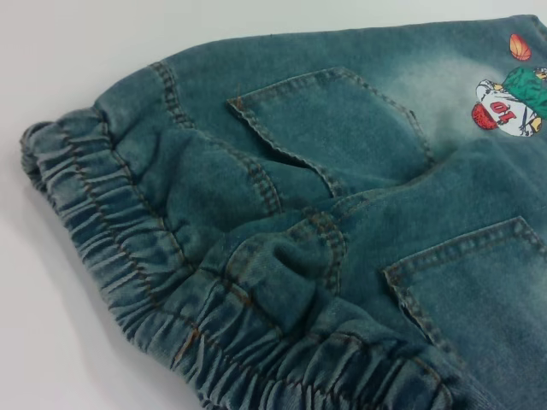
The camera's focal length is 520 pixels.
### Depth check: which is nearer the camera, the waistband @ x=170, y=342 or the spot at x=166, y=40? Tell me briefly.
That's the waistband @ x=170, y=342.

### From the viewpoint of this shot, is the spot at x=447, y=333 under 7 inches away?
No.

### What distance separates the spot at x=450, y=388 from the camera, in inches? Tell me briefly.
8.6 inches from the camera.

